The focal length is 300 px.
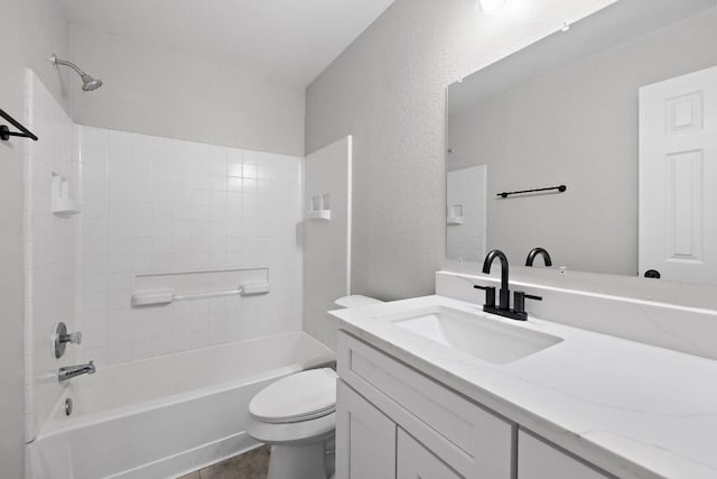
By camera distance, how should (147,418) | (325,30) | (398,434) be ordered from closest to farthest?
(398,434) → (147,418) → (325,30)

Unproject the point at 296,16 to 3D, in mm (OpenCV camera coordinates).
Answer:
(-355, -1271, 1736)

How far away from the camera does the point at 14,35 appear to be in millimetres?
1142

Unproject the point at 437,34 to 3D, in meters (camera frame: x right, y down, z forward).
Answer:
(0.36, -0.92, 1.37)

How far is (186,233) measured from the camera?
216 centimetres

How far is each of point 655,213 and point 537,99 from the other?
0.51m

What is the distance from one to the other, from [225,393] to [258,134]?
1.84 metres

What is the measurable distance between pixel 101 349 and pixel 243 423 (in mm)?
1039

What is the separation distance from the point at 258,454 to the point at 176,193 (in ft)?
5.70

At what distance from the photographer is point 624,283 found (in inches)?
32.9

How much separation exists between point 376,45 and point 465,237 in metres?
1.25

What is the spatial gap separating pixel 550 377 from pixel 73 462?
1.90 m

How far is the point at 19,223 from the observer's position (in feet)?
3.89

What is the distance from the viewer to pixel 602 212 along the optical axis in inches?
34.1

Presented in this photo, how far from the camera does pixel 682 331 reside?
71 cm

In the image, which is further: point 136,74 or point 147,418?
point 136,74

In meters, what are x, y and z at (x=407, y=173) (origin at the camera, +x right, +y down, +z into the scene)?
(0.25, -0.34, 1.55)

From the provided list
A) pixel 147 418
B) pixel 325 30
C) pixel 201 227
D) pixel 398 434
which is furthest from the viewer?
pixel 201 227

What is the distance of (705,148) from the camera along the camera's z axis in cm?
70

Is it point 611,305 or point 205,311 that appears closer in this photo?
point 611,305

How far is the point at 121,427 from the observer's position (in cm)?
142

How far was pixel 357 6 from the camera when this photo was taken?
1.66 metres

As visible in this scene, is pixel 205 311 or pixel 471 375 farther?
pixel 205 311
